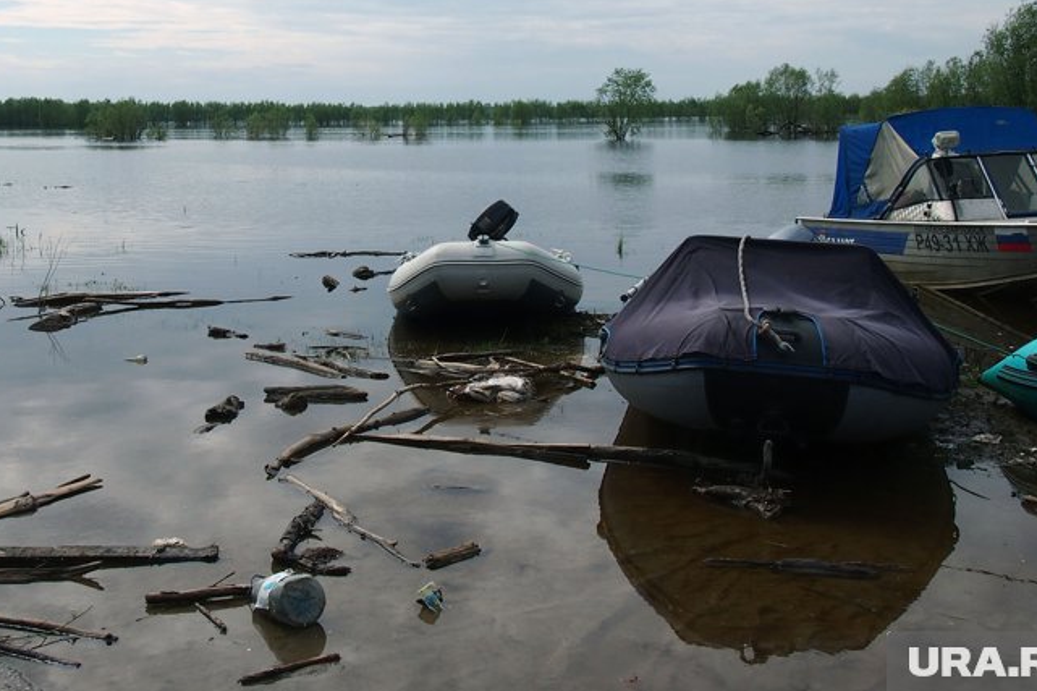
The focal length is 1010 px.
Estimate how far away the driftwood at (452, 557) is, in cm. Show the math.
Edge pixels: (423, 565), (481, 547)
Physical span: about 35.0 cm
Span in pixels = sqrt((481 - 423)^2 + (565 - 547)^2) = 61 px
Depth = focal length * physical span / span in pixels = 1010 * 35.0 / 61 = 579.5 cm
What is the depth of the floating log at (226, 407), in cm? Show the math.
Edge pixels: (206, 423), (243, 401)
Physical span: about 37.3 cm
Span in pixels = sqrt((243 - 206)^2 + (423 - 401)^2) = 43 px
Depth = focal length * physical span / span in pixels = 1010 * 37.3 / 43 = 876.1 cm
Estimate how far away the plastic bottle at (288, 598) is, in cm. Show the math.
Edge pixels: (251, 599), (326, 600)
Physical span: about 37.9 cm
Span in pixels = sqrt((326 - 251)^2 + (600 - 599)^2) = 75 px
Depth = focal length * physical span / span in pixels = 1010 * 37.9 / 75 = 510.4 cm
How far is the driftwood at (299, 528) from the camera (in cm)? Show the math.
Edge pixels: (319, 501), (276, 557)
Physical span: about 43.4 cm
Span in pixels = sqrt((319 - 276)^2 + (557 - 501)^2) = 71 px
Depth = focal length * physical span / span in pixels = 1010 * 43.4 / 71 = 617.4 cm
